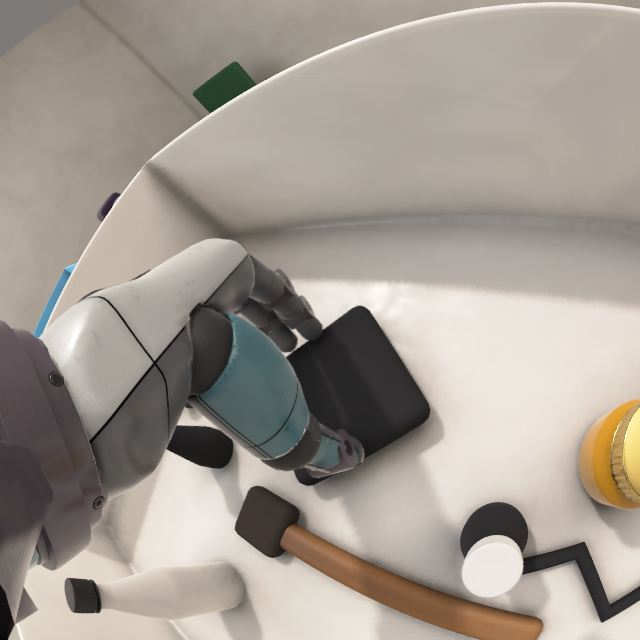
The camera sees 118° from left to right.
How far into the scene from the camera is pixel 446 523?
15.9 cm

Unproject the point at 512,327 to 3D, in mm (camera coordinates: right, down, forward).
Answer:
(139, 5, 196)

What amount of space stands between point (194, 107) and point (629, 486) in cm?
369.7

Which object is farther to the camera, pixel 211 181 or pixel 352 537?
pixel 211 181

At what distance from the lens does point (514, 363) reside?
0.184m

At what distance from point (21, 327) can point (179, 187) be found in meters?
2.553

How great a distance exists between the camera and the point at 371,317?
23.7 cm

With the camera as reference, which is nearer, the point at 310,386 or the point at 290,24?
the point at 310,386

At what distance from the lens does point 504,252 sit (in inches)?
8.78

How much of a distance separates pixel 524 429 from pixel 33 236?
9.654 feet

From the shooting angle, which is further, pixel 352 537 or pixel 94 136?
pixel 94 136

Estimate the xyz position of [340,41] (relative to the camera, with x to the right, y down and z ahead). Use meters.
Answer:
(0.146, -1.983, 1.592)

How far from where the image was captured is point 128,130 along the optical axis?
2134 millimetres

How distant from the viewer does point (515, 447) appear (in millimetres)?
160

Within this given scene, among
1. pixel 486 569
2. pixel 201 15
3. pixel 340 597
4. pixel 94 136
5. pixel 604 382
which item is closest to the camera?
pixel 486 569

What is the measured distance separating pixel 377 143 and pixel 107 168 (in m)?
2.930

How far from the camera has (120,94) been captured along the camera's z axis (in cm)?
195.1

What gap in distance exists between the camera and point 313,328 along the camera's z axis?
23.7 cm

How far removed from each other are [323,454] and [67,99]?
3.280m

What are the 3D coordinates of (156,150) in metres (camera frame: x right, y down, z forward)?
(-1.578, -1.636, 2.414)

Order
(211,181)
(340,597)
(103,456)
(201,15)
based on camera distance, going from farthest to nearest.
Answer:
1. (201,15)
2. (211,181)
3. (340,597)
4. (103,456)

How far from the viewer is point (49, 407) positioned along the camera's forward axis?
0.043 meters

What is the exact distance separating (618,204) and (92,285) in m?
0.543
